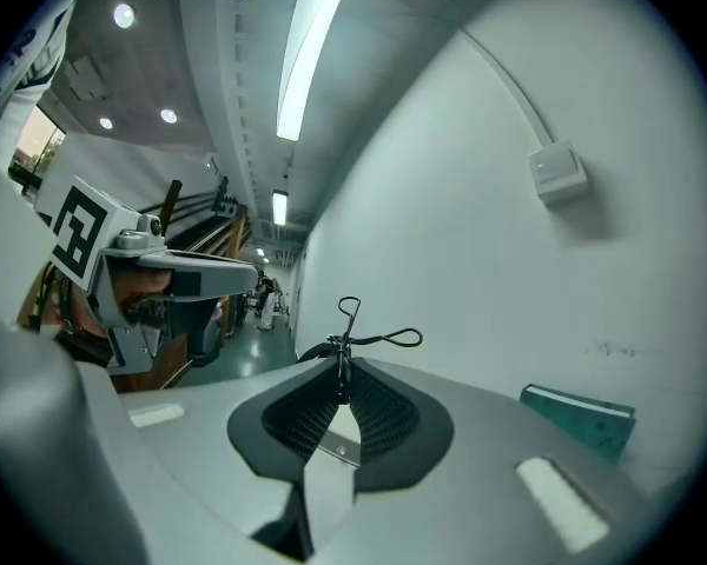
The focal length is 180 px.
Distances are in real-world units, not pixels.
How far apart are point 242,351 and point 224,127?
3028 millimetres

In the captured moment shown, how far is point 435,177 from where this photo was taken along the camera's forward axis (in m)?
0.44

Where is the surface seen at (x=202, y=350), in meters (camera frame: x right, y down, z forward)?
(-1.737, 0.813, 1.628)

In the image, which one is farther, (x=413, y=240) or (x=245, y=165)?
(x=245, y=165)

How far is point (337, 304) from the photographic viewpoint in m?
1.12

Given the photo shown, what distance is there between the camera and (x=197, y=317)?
0.442 ft

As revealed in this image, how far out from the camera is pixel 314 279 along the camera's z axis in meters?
2.09

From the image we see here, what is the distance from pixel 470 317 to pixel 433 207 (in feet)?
1.01

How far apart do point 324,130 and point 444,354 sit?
187.9 cm

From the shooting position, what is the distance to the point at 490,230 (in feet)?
0.97

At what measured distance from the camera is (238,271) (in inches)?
5.47

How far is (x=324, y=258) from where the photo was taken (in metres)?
1.68

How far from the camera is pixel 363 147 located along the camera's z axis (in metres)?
1.07

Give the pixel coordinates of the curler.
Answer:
[350,327]

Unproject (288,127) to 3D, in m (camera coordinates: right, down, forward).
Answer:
(-0.459, -1.086, 0.952)

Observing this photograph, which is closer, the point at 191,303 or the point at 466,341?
the point at 191,303

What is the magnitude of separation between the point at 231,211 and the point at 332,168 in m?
2.79
